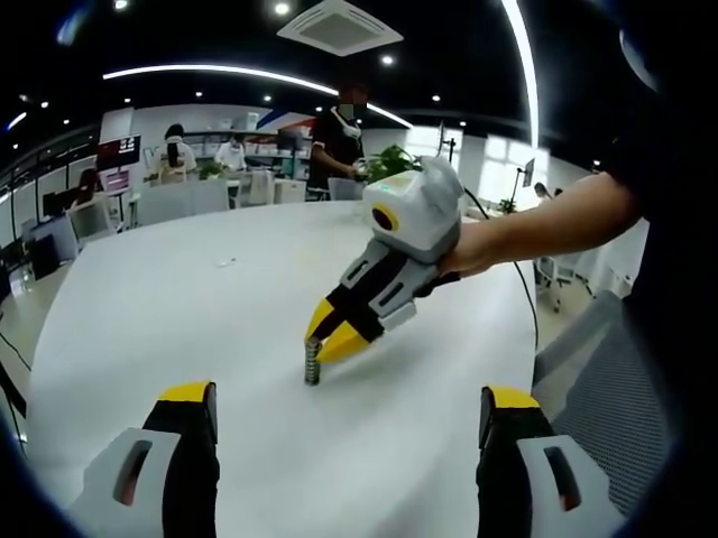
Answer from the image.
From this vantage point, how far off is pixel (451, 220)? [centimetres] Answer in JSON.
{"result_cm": 17.9}
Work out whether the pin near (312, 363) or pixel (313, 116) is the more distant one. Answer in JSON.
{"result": "pixel (313, 116)"}
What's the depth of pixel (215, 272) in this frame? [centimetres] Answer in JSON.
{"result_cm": 41.3}
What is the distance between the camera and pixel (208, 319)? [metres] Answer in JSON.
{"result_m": 0.287}
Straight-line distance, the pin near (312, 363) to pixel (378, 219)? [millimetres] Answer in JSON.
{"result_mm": 148}
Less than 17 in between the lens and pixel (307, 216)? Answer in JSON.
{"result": false}
